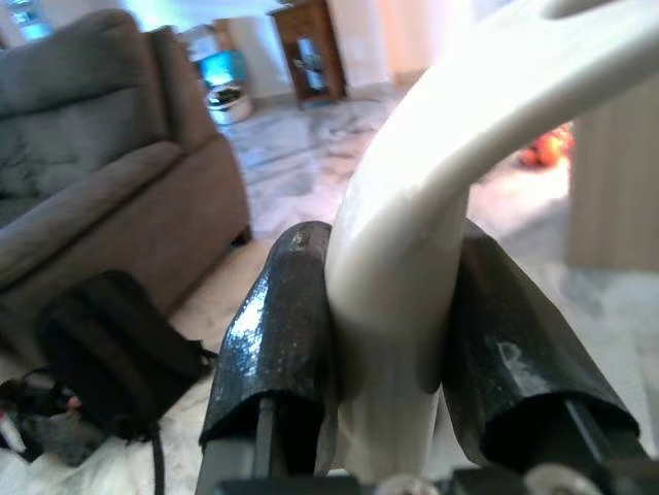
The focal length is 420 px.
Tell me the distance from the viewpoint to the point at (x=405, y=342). Its depth is about 6.6 centimetres.
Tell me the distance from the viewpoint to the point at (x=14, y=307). Its depth is about 92.8 centimetres.
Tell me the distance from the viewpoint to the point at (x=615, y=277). Its depth is about 105.2 centimetres.
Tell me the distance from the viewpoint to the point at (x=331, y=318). Its depth is about 6.8 centimetres.
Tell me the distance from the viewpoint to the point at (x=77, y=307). Its depth is about 98.9 centimetres.
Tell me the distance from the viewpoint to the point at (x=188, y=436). Its depth is about 102.8 centimetres.
